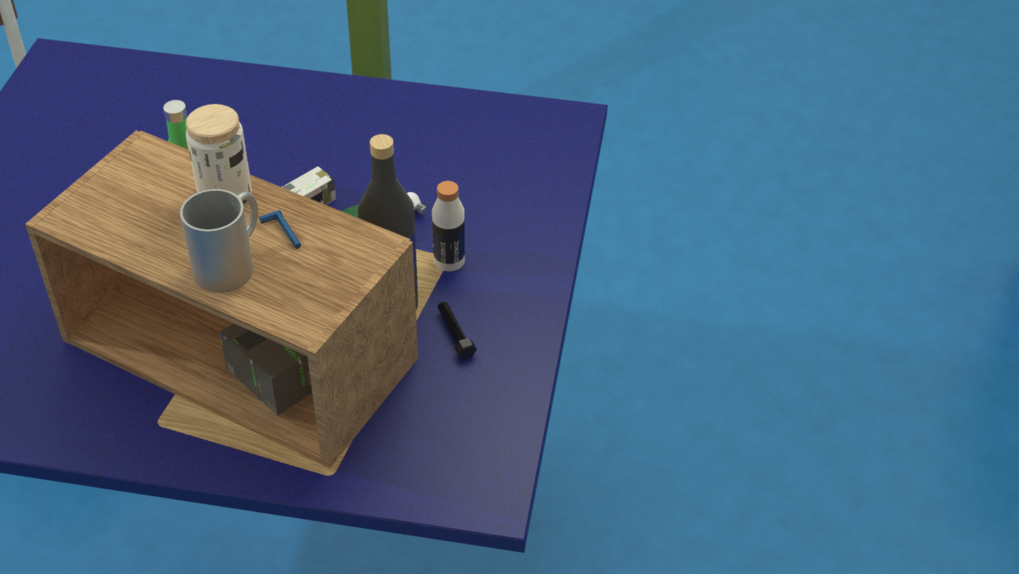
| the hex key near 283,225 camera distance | 1.74m |
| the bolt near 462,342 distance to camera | 1.88m |
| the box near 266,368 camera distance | 1.76m |
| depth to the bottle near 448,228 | 1.95m |
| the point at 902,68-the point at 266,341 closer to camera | the point at 266,341 |
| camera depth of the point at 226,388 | 1.83m |
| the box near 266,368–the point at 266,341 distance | 0.05m |
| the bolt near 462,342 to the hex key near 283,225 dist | 0.31m |
